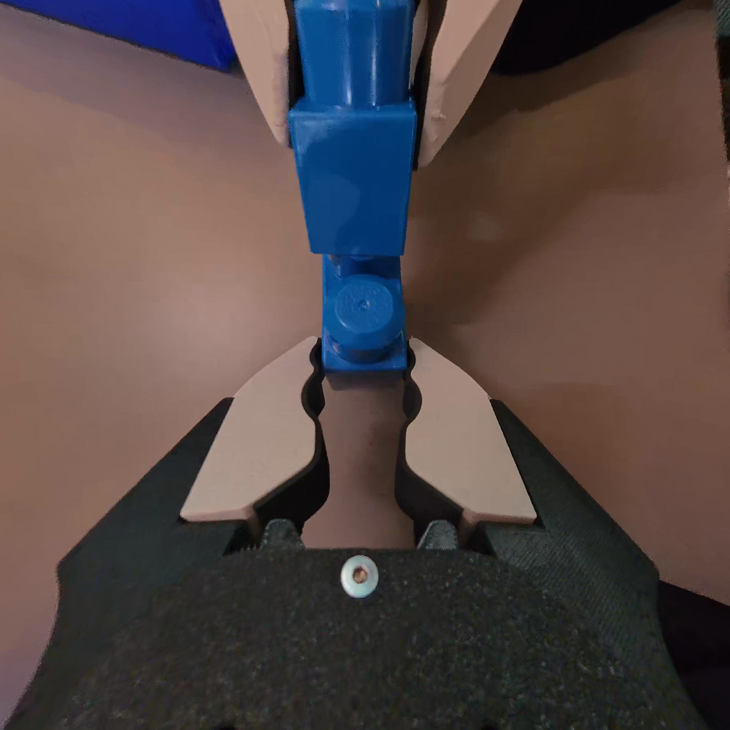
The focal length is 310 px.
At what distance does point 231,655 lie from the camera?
0.04m

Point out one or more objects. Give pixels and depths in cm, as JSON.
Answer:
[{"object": "blue two-stud block", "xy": [365, 312], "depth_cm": 9.4}, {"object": "one-stud block", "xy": [351, 178], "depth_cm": 8.4}]

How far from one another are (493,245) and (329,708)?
213 millimetres

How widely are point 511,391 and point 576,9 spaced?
0.730 feet

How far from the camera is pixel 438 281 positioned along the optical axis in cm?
19.4

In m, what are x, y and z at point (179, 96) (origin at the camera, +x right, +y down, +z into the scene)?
(-0.120, -0.174, 0.198)

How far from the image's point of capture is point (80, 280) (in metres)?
0.20

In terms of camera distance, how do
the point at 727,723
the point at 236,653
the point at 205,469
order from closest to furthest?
the point at 236,653 < the point at 205,469 < the point at 727,723

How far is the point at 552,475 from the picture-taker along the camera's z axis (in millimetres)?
71

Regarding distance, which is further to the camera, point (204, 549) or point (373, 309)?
point (373, 309)

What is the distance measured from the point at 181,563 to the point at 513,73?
0.945 ft

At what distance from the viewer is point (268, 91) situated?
7.9cm

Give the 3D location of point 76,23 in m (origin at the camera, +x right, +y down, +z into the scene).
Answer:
(-0.184, -0.218, 0.196)

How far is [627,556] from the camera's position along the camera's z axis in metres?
0.06

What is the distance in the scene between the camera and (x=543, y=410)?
0.19 metres

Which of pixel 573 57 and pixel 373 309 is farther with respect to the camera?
pixel 573 57

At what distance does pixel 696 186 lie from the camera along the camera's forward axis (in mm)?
192

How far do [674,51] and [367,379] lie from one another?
0.956 feet
